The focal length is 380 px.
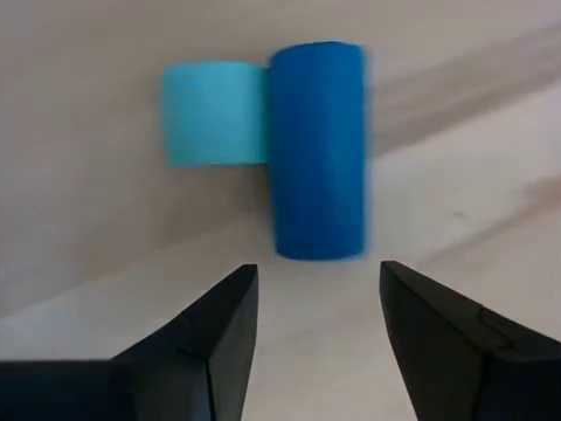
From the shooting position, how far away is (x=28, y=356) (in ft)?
0.399

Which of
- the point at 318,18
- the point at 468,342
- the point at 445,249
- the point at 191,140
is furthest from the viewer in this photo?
the point at 445,249

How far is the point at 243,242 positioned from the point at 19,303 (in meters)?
0.075

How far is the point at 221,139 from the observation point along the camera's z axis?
11.2 cm

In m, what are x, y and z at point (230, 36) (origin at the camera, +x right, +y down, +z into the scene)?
(-0.016, -0.057, 0.125)

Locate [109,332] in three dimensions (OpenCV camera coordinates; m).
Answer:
(-0.058, 0.042, 0.127)

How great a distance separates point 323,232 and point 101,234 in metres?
0.072

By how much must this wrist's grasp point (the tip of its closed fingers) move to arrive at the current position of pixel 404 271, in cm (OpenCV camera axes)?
(2.3, -0.3, -1.1)

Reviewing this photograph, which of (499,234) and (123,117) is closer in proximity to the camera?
(123,117)

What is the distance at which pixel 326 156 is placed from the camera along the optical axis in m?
0.110

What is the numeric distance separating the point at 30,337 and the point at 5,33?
0.094 meters

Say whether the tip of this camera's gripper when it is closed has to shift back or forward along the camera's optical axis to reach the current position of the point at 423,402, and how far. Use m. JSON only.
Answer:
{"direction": "back", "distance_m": 0.028}

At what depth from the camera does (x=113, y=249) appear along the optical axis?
0.124m

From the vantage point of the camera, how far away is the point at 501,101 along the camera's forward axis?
0.152 meters

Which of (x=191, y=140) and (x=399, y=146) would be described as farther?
(x=399, y=146)

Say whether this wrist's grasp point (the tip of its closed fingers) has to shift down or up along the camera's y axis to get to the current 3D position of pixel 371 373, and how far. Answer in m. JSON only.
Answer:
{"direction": "down", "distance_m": 0.048}

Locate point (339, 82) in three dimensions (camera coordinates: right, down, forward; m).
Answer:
(0.017, -0.036, 0.108)

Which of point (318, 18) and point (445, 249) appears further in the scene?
point (445, 249)

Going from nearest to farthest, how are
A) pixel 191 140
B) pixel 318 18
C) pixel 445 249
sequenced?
pixel 191 140 < pixel 318 18 < pixel 445 249

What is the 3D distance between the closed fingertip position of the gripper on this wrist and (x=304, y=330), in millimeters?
44

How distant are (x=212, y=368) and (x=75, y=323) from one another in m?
0.077

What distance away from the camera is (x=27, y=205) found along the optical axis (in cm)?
11.6

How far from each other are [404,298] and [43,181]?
11.1 centimetres

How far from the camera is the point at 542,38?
15.3 cm

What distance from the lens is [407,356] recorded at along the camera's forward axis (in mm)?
87

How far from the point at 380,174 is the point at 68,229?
0.362ft

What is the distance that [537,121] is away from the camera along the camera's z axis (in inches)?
6.20
